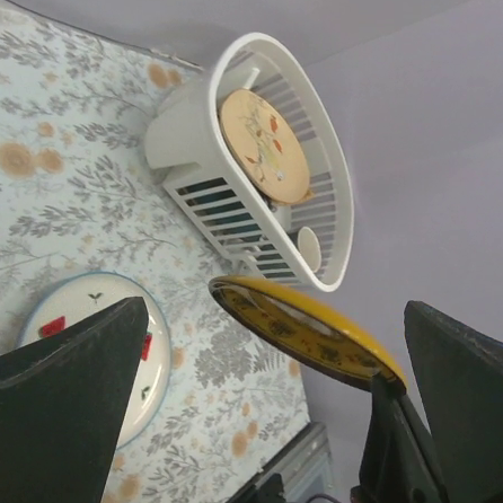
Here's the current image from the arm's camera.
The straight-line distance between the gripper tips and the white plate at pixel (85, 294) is 16.6 inches.
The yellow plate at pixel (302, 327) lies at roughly 12.8 inches from the camera.
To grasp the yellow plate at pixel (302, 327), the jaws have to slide right.
